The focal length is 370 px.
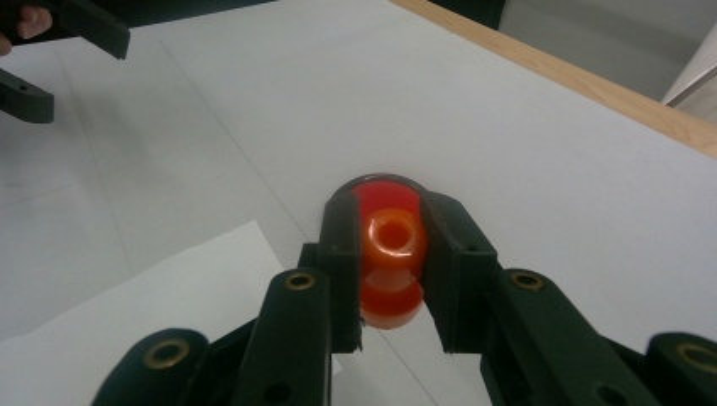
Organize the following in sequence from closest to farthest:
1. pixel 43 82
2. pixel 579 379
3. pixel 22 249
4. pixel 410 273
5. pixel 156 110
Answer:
pixel 579 379 < pixel 410 273 < pixel 22 249 < pixel 156 110 < pixel 43 82

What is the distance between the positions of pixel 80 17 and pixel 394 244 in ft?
0.874

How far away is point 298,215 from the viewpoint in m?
0.231

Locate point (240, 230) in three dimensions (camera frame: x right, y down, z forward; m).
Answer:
(-0.070, 0.017, 0.221)

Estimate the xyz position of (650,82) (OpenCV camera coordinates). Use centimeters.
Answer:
(105.2, -43.3, 131.2)

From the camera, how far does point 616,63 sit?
1.358 metres

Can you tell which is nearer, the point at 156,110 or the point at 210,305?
the point at 210,305

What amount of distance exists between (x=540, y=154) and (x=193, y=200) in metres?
0.253

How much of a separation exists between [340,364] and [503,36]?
0.466 metres

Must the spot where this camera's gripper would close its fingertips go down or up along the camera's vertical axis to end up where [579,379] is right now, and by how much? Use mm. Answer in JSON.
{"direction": "down", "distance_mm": 16}

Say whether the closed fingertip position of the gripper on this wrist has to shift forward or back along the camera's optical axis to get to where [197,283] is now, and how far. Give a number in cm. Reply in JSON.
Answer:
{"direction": "forward", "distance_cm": 8.3}

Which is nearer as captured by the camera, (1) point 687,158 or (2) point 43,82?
(1) point 687,158

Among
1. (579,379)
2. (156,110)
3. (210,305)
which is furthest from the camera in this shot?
(156,110)

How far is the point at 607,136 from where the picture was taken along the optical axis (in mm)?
300

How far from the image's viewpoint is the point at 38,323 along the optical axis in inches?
7.00

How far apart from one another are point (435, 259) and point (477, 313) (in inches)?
0.60

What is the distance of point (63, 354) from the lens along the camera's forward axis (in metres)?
0.168

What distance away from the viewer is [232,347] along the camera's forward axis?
0.065m

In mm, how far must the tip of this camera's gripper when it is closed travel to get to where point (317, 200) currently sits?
134

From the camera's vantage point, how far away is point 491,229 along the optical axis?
0.749ft

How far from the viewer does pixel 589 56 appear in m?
1.411

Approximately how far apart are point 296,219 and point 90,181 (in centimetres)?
14.6

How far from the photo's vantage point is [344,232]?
84mm

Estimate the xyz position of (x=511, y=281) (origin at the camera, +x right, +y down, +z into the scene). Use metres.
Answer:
(0.030, 0.015, 0.070)

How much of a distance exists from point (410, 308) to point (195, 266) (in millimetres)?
149

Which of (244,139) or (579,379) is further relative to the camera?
(244,139)

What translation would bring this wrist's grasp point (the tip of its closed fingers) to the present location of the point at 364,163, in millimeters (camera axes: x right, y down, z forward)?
(-4, -35, 156)
